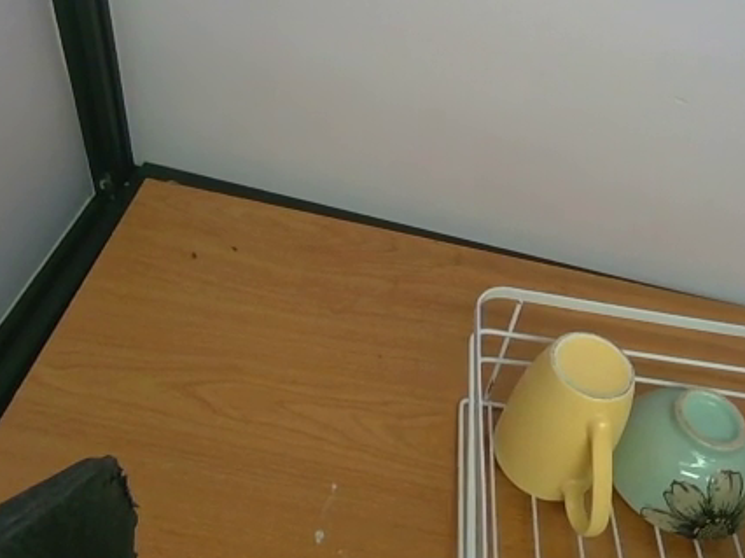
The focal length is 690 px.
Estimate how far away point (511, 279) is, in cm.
62.6
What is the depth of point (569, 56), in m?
0.519
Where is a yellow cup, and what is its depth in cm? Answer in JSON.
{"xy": [560, 424], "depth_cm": 43.4}
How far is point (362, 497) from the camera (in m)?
0.460
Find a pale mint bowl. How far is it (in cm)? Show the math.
Pixel: (684, 457)
Edge pixels: (677, 534), (696, 390)
Size in pixels = sqrt((696 - 677)^2 + (534 - 390)^2) = 145 px
True size ≈ 10.0 cm
Distance = focal length * true size / size in pixels = 690 * 10.0 / 145 = 47.6 cm
